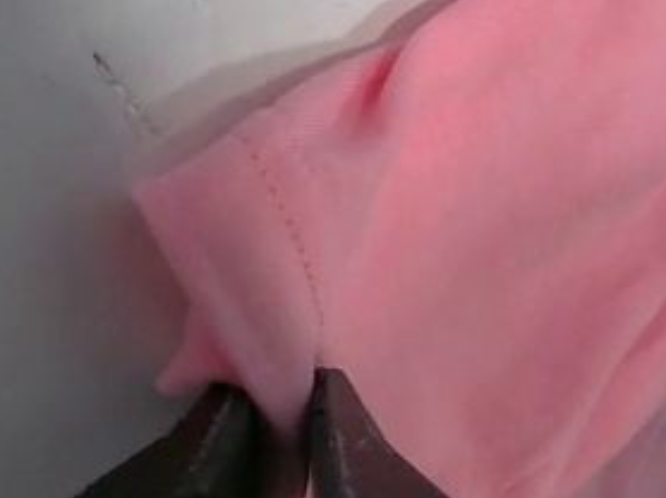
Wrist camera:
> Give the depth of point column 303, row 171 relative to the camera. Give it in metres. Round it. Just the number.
0.14
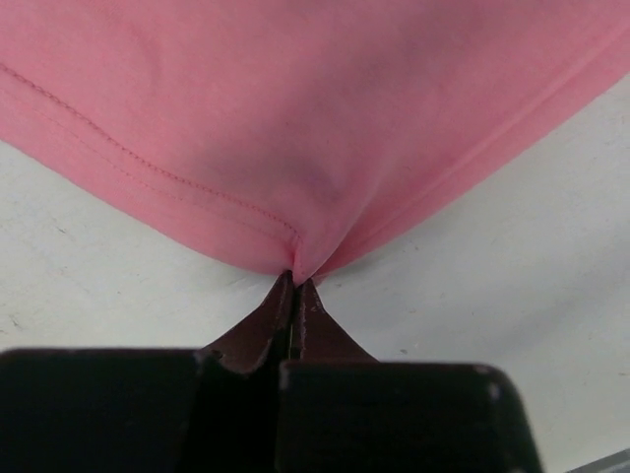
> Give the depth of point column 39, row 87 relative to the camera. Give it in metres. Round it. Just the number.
0.11
